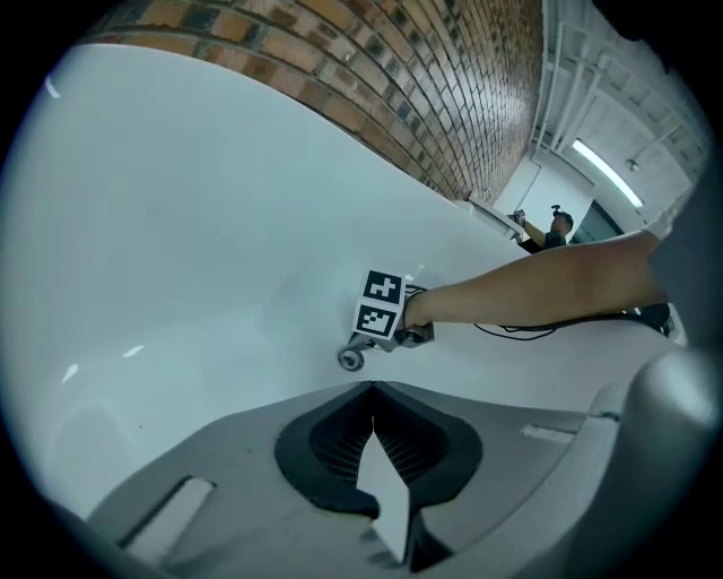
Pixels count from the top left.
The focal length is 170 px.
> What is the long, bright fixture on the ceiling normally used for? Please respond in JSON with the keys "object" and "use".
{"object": "ceiling light", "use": "illuminating the room"}
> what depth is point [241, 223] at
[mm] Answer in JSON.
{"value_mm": 231}
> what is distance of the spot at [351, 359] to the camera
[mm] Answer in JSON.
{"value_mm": 380}
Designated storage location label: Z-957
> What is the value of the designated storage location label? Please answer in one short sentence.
The designated storage location label is Z-957.
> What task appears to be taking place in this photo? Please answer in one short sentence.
A person appears to be handling a device with black-and-white square markers over a white surface, while a gripper is held nearby.
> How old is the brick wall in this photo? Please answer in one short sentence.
The age of the brick wall cannot be determined from the photo.
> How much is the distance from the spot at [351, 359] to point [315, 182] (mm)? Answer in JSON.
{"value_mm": 383}
